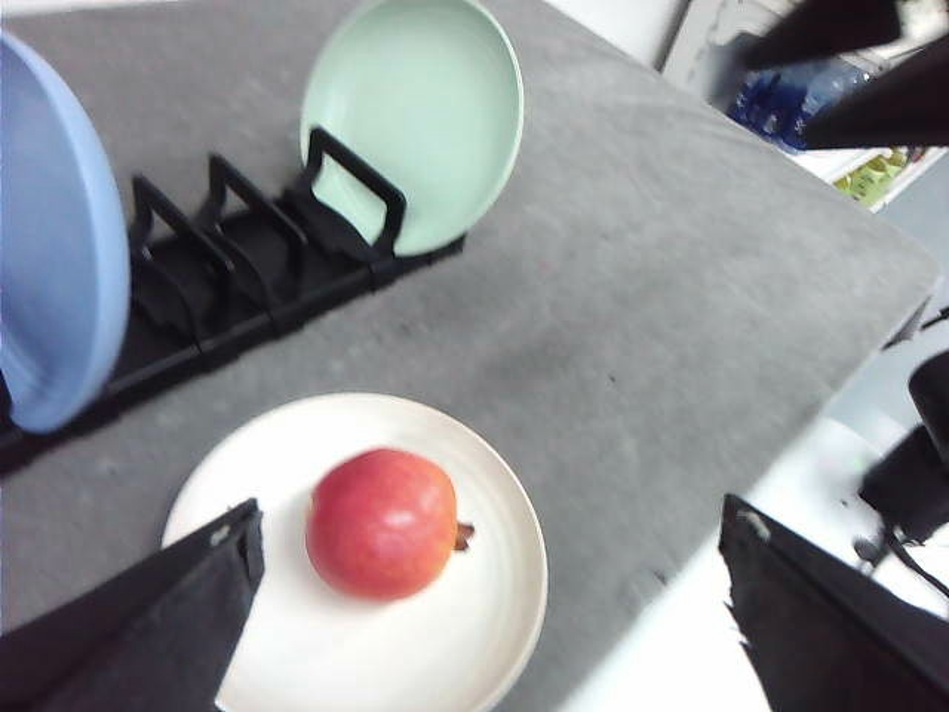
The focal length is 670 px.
> Getting the blue plate seen at <64, 258> to the white plate seen at <447, 648> means moving it which way on screen, right or left?
right
> In image coordinates, is the blue plate seen at <64, 258> located right or left of the black dish rack seen at <229, 282>?
left
> Is the pomegranate more than 200 millimetres wide? (yes/no)
no
> In the picture, would the blue plate seen at <64, 258> be moved right or left to get to the pale green plate seen at <417, 88>?
right
> Depth check: is the pale green plate seen at <417, 88> closer to or farther from the camera than the white plate seen at <447, 648> is? Answer closer or farther.
farther
> In the image, to move the pomegranate to the black dish rack seen at <229, 282>, is the direction down or up?
up
